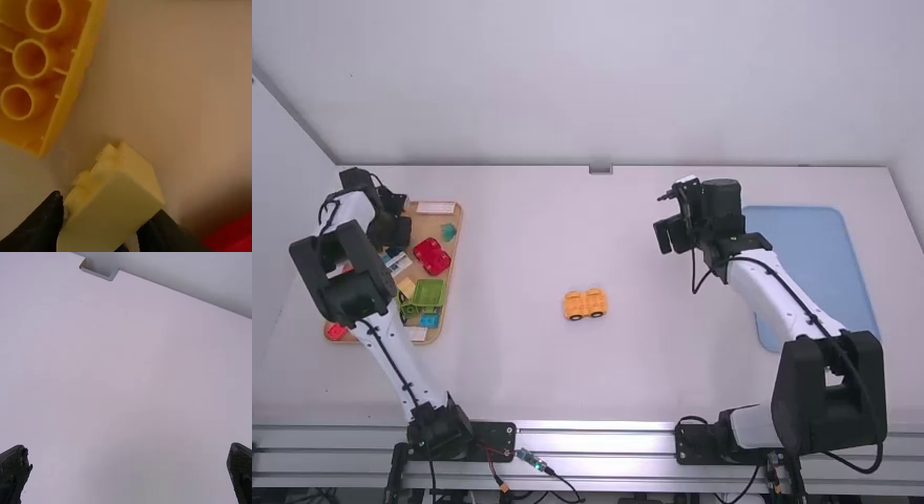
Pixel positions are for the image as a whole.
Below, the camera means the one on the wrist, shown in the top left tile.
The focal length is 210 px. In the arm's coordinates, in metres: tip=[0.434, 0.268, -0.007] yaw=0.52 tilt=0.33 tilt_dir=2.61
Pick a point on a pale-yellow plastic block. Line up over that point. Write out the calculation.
Pale-yellow plastic block: pixel (116, 197)
Going straight down, the gripper lands at: (98, 202)
Offset right in the picture ~ 0.009 m
Offset up in the picture ~ 0.016 m
Picture right, in the arm's axes = (cos(yaw), sin(yaw)) = (cos(0.52), sin(0.52)) = (0.868, 0.497)
Picture up, in the arm's axes = (-sin(yaw), cos(yaw)) = (-0.497, 0.868)
Move = offset right * picture right + offset up * picture up = 0.009 * (0.868, 0.497) + 0.016 * (-0.497, 0.868) = (0.000, 0.018) m
New position = tip + move = (0.434, 0.268) + (0.000, 0.018) = (0.434, 0.286) m
Length of the move = sqrt(0.000**2 + 0.018**2) = 0.018 m
Lined up already (within 0.02 m)? 0.018 < 0.02, so yes
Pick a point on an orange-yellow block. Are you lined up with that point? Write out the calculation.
Orange-yellow block: pixel (3, 107)
Going straight down, the gripper lands at: (98, 202)
Offset right in the picture ~ -0.033 m
Offset up in the picture ~ 0.044 m
Picture right, in the arm's axes = (cos(yaw), sin(yaw)) = (cos(0.52), sin(0.52)) = (0.868, 0.497)
Picture up, in the arm's axes = (-sin(yaw), cos(yaw)) = (-0.497, 0.868)
Move = offset right * picture right + offset up * picture up = -0.033 * (0.868, 0.497) + 0.044 * (-0.497, 0.868) = (-0.051, 0.022) m
New position = tip + move = (0.434, 0.268) + (-0.051, 0.022) = (0.383, 0.290) m
Length of the move = sqrt((-0.051)**2 + 0.022**2) = 0.056 m
Lined up (within 0.02 m)? 0.056 >= 0.02, so no
